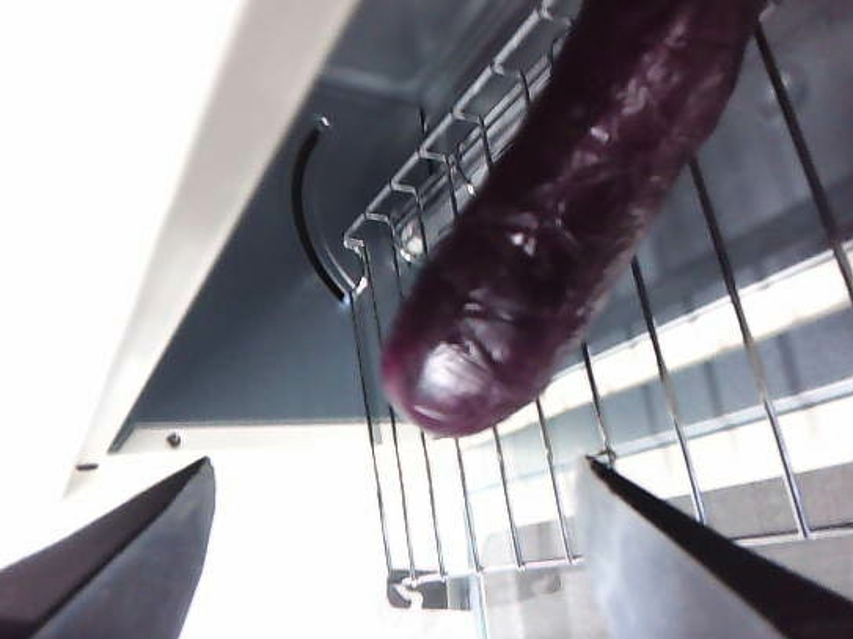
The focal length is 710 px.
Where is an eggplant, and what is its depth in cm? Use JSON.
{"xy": [564, 215], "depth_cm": 14.3}
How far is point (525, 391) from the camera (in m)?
0.156
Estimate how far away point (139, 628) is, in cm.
9.9
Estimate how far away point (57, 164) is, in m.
0.117
